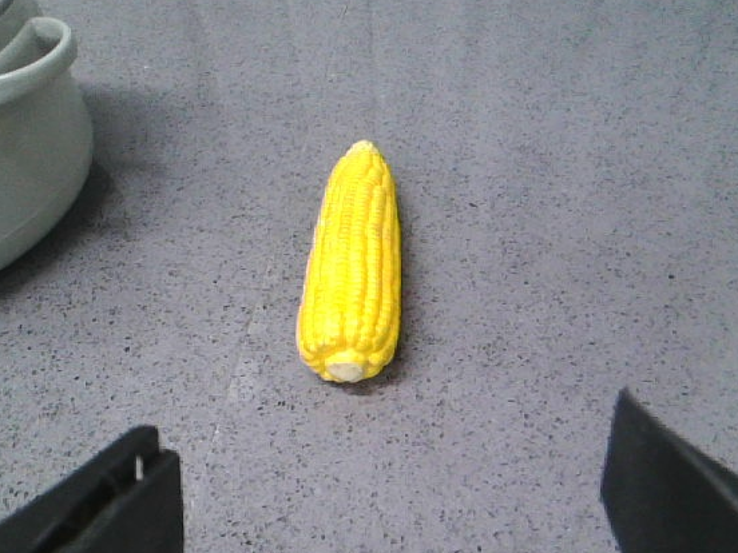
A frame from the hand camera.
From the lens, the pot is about 0.352 metres away.
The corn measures 0.049 metres across.
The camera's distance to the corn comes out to 0.311 metres.
